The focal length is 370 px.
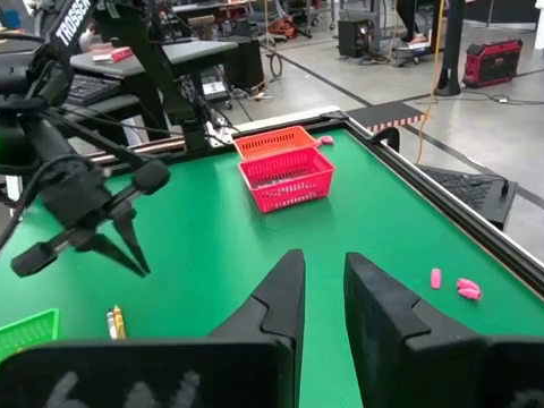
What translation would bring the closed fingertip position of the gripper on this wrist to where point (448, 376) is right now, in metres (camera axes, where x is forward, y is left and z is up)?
(-0.062, -0.007, -0.004)

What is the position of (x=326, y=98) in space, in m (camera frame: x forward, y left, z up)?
(3.396, -0.515, 0.983)

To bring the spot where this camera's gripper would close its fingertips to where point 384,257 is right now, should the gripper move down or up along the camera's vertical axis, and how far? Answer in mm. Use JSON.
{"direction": "down", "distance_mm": 56}

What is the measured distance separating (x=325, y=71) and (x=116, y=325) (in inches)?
162.92

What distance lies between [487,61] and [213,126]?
337.7 centimetres

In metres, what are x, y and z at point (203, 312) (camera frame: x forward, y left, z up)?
(0.471, 0.086, -0.138)

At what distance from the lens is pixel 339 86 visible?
364.3cm

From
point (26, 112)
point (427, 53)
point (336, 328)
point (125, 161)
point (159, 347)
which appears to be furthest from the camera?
point (427, 53)

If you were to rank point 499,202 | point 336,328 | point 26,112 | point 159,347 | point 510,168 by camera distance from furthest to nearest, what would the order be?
1. point 510,168
2. point 499,202
3. point 336,328
4. point 26,112
5. point 159,347

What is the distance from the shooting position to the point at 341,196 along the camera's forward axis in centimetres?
64.8

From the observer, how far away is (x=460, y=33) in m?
3.08

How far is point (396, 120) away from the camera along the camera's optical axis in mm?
2772

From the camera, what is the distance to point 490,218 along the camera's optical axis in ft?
3.38

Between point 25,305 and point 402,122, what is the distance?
8.506 ft

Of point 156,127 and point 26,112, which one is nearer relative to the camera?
point 26,112

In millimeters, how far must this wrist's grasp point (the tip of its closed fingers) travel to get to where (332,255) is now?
426

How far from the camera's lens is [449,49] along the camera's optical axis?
123.90 inches

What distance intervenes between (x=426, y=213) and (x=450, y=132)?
2.40m

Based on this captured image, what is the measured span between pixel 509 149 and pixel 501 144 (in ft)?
0.23

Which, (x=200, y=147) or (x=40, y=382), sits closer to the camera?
(x=40, y=382)

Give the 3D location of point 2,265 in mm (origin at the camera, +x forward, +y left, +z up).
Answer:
(603, 429, -99)

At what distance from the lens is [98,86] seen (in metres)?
1.17

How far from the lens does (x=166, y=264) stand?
0.56 metres

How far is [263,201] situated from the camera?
0.63 m

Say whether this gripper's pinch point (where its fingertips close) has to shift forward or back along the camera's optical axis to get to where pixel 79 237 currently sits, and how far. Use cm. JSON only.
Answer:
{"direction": "forward", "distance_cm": 29.3}

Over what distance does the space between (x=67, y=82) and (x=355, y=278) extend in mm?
425

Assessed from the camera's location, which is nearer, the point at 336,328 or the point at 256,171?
the point at 336,328
